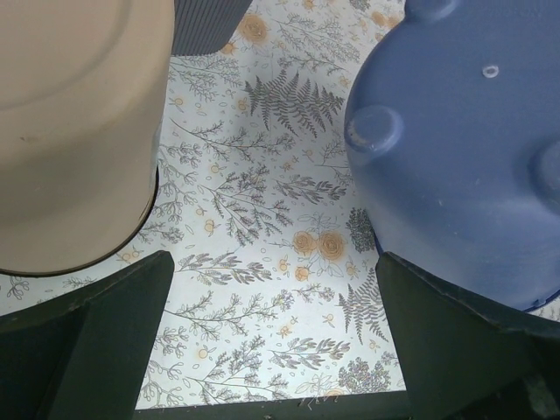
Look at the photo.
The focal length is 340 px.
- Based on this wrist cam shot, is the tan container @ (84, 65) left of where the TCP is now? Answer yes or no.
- Yes.
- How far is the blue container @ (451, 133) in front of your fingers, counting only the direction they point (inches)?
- About 3.5 inches.
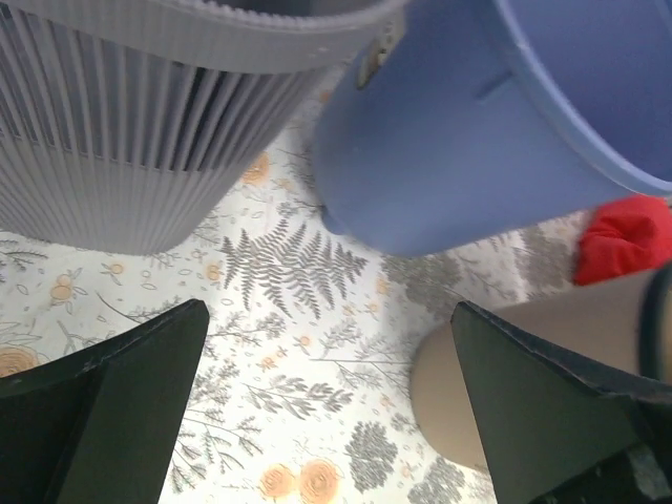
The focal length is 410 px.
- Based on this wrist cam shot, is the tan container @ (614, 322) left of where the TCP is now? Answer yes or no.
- No.
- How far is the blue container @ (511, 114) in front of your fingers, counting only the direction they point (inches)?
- About 4.5 inches.
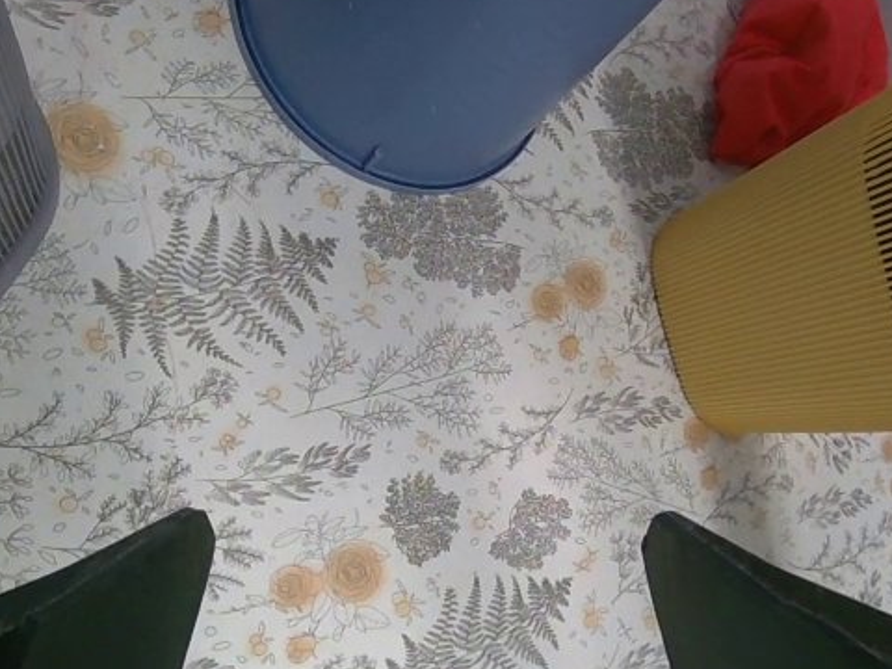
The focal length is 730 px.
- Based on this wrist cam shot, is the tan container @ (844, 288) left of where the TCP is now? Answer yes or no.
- No.
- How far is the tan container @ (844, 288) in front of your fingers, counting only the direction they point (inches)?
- About 10.7 inches.
